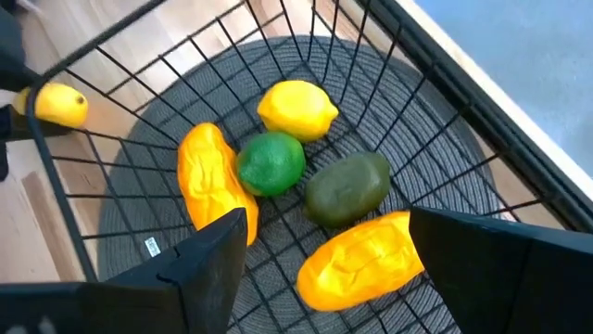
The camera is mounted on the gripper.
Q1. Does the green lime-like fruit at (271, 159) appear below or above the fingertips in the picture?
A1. above

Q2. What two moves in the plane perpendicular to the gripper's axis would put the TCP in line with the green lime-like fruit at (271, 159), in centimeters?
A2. 3.6 cm left and 2.3 cm down

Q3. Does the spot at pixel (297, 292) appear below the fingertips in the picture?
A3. yes

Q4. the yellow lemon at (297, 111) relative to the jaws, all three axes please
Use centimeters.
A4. 1.5 cm left, 1.2 cm up and 15.2 cm forward

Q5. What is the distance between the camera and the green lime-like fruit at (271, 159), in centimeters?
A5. about 24.1 cm

